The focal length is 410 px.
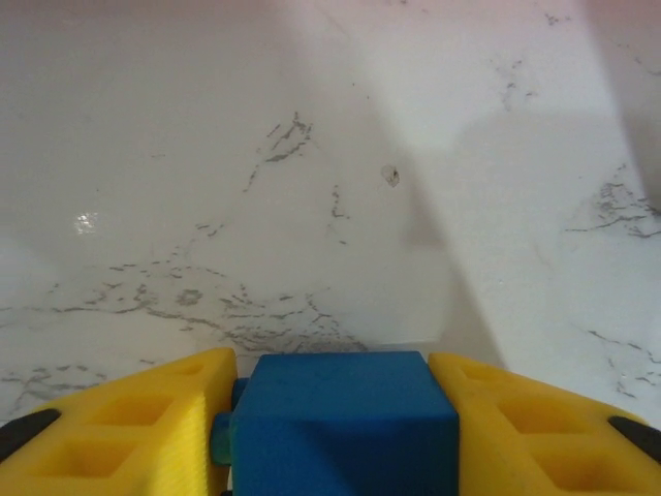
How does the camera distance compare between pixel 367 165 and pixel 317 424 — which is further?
pixel 367 165

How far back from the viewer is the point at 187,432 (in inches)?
2.56

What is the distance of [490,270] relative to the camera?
0.340ft

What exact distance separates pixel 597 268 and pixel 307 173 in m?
0.080

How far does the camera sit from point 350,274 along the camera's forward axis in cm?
10.0

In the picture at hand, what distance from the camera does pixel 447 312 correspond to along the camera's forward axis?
10.3cm

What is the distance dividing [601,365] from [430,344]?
0.049 m

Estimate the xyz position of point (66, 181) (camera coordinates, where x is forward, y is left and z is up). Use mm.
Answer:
(93, 61, 15)

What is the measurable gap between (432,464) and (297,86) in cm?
8.4

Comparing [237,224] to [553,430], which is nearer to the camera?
[553,430]

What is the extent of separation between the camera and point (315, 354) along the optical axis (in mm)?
98

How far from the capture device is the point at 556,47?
3.96 inches

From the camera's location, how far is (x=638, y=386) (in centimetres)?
11.0

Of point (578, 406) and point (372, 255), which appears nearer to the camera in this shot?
point (578, 406)

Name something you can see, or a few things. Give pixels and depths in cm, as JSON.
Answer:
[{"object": "blue lego", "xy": [341, 429], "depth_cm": 6.9}]

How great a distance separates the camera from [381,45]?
9.7 centimetres

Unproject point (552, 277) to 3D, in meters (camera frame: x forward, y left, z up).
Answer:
(0.105, -0.058, -0.008)

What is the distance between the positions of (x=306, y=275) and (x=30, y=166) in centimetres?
6.8
